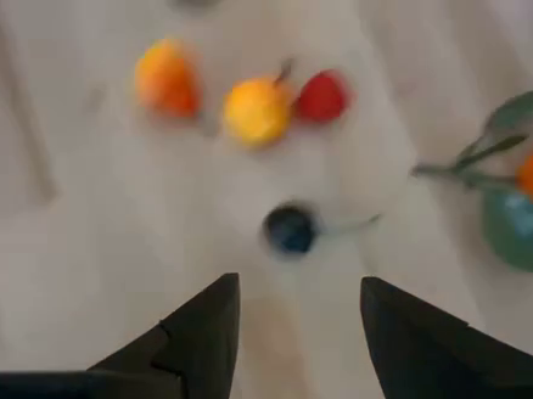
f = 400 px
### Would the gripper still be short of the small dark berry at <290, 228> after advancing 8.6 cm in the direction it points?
No

